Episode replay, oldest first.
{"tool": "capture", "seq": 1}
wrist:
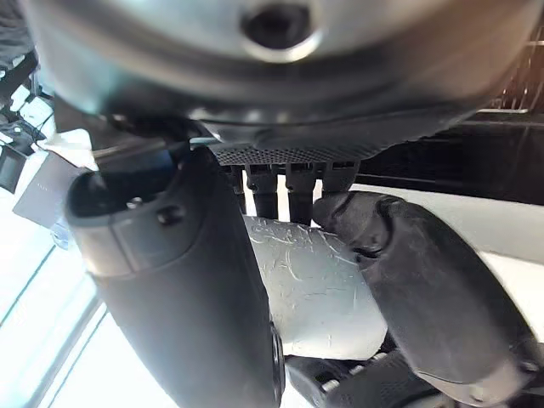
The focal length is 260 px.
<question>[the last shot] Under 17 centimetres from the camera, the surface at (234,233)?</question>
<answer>yes</answer>
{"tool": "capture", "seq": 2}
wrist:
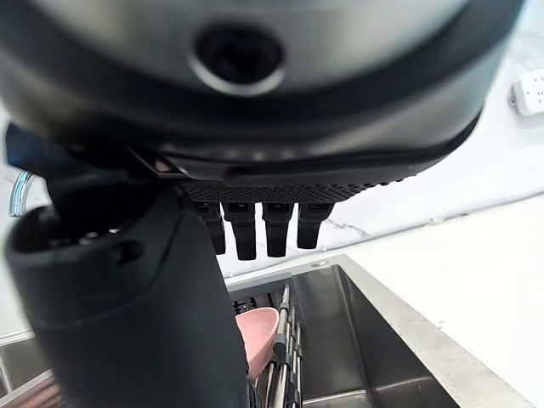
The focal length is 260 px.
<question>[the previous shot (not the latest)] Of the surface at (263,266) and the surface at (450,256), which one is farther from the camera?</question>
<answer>The farther one is the surface at (263,266).</answer>
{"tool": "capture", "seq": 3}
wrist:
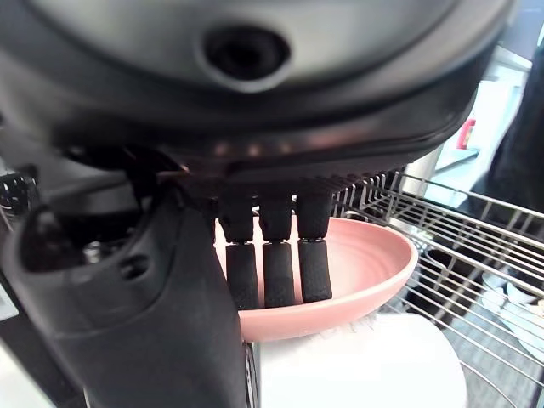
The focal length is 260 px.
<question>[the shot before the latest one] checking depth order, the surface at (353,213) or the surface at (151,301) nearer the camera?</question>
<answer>The surface at (151,301) is nearer the lens.</answer>
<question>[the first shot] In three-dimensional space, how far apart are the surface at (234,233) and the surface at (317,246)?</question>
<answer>Close to 4.6 centimetres.</answer>
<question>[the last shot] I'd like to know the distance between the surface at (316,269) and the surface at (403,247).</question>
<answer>~6.9 centimetres</answer>
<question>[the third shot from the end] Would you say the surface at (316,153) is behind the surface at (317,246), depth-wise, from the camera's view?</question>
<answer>no</answer>
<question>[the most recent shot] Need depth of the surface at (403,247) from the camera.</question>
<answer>Roughly 16.5 centimetres from the viewpoint.</answer>
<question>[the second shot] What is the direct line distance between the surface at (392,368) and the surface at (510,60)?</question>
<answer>Roughly 63.7 centimetres in a straight line.</answer>
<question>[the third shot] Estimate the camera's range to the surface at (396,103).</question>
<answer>Close to 5.3 centimetres.</answer>
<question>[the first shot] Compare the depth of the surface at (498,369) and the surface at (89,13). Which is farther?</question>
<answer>The surface at (498,369) is further away.</answer>
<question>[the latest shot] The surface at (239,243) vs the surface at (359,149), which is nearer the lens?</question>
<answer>The surface at (359,149), by the look of it.</answer>
